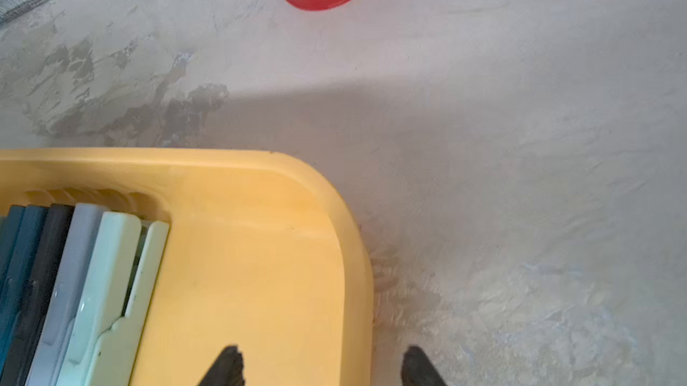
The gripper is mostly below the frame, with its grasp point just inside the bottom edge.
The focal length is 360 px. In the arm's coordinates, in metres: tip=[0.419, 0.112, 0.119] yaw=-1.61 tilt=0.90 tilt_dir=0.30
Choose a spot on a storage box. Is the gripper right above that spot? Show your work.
Storage box: at (315, 241)
Spot straight below the gripper: (401, 350)
Offset right in the image ≈ -0.045 m
Offset up in the image ≈ 0.052 m
Image right, in the arm's axes = (cos(yaw), sin(yaw)) = (cos(-1.61), sin(-1.61)) = (-0.039, -0.999)
Image up, in the arm's axes = (-sin(yaw), cos(yaw)) = (0.999, -0.039)
Move = offset right · image right + offset up · image up = -0.045 · (-0.039, -0.999) + 0.052 · (0.999, -0.039) = (0.054, 0.043) m
Goal = tip + move = (0.419, 0.112) + (0.054, 0.043) = (0.473, 0.155) m
Distance to move = √(0.054² + 0.043²) = 0.069 m
Lined up (within 0.02 m)? 0.069 ≥ 0.02, so no
